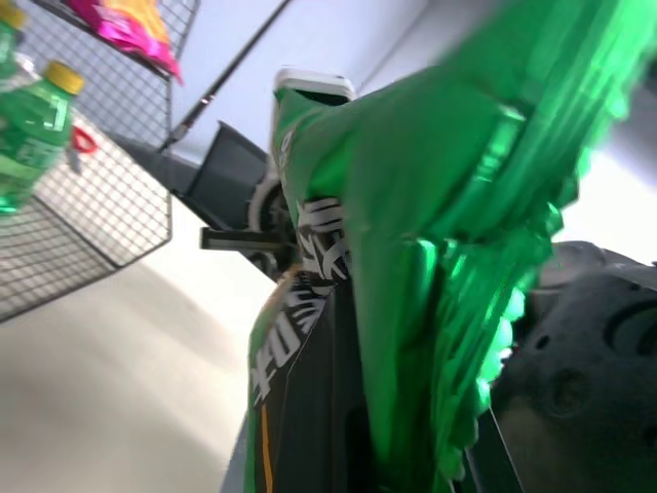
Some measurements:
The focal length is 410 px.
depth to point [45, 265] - 36.7 cm.
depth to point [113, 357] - 34.5 cm.
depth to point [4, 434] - 23.8 cm.
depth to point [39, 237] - 38.9 cm.
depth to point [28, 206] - 41.1 cm.
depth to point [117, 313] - 39.2 cm.
